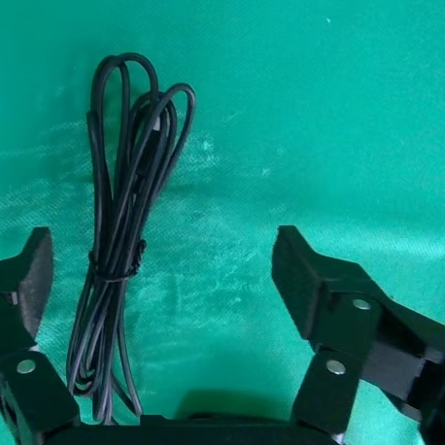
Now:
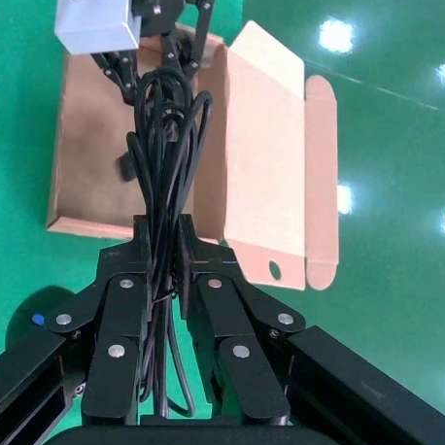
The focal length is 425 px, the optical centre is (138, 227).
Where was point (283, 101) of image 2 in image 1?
out of view
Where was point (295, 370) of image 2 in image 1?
on the gripper
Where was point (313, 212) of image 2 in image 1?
out of view
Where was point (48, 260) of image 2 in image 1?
out of view
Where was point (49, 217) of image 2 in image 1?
out of view
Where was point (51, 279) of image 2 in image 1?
out of view
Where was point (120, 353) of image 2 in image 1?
on the gripper
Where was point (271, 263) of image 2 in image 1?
out of view
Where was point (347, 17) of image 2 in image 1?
out of view
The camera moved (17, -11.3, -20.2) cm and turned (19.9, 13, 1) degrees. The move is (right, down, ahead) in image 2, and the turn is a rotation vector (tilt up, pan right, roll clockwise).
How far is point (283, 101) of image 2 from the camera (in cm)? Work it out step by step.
In image 1: out of view, so can't triangulate
Estimated depth: about 57.5 cm
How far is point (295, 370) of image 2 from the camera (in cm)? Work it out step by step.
In image 1: it moves with the camera, so can't triangulate
Estimated depth: about 9.3 cm
